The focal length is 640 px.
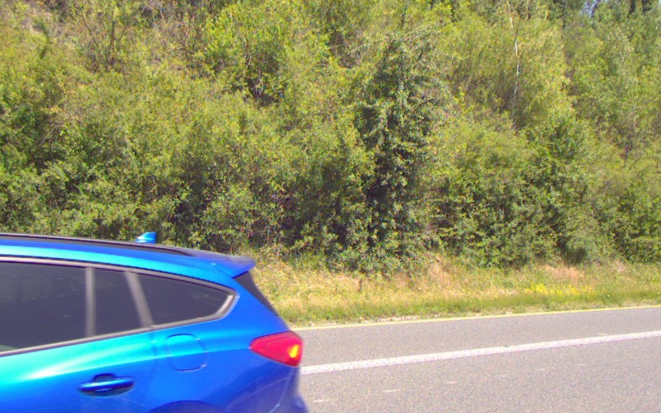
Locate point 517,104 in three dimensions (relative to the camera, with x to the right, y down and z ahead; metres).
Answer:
(7.06, -3.75, 26.37)

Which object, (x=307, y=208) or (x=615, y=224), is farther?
(x=615, y=224)

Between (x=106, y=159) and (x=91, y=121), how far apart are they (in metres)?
1.11

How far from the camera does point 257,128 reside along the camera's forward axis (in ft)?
50.0

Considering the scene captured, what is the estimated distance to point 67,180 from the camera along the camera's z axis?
12.6 metres

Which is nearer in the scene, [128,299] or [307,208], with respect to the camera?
[128,299]

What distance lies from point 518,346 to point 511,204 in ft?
38.3

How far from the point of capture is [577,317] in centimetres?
1273

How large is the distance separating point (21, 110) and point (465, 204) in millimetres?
12994

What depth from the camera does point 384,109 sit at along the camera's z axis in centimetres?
1621

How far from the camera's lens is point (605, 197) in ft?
79.7

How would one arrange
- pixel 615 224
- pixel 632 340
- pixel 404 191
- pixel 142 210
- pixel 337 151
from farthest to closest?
pixel 615 224, pixel 404 191, pixel 337 151, pixel 142 210, pixel 632 340

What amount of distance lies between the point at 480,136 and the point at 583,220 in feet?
19.2

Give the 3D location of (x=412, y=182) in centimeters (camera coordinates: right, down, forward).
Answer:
(217, -60, 1808)

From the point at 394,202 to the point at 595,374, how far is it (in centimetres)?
956

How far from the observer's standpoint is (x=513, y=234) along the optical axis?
20.3m

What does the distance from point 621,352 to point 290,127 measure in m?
9.60

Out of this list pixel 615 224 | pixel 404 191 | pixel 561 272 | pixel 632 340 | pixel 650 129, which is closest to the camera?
pixel 632 340

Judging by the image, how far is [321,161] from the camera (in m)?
15.5

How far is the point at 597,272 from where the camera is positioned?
73.0 ft

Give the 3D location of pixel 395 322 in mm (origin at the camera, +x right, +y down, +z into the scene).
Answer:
(366, 657, 3815)

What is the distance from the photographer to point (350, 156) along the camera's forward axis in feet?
49.6
